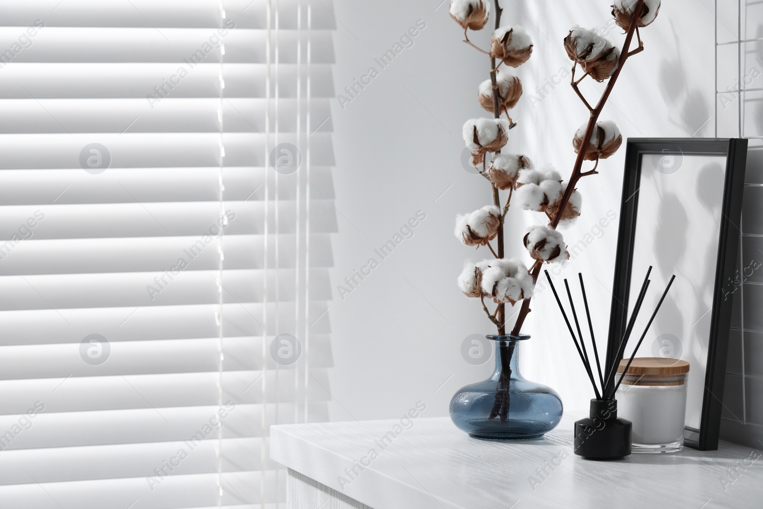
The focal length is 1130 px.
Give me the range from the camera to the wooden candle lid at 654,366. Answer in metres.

Approximately 1.24 m.

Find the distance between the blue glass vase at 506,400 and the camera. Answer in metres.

Approximately 1.32 m.

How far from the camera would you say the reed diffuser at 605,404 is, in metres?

Approximately 1.22 m.

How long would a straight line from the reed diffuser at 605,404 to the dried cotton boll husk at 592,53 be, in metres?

Approximately 0.40 m.

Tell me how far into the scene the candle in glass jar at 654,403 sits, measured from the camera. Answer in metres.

Approximately 1.24 m.

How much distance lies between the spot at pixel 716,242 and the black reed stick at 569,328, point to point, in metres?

Approximately 0.19 m.

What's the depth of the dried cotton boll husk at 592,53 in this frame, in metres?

Approximately 1.28 m.

